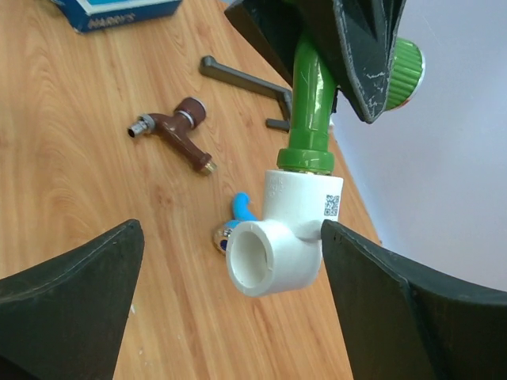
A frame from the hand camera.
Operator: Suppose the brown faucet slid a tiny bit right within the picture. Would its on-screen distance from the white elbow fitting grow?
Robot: no
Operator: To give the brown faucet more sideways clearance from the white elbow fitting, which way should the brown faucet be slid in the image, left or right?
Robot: left
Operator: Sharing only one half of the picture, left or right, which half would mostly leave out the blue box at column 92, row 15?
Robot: right
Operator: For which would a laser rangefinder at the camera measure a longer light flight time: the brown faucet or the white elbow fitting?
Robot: the brown faucet
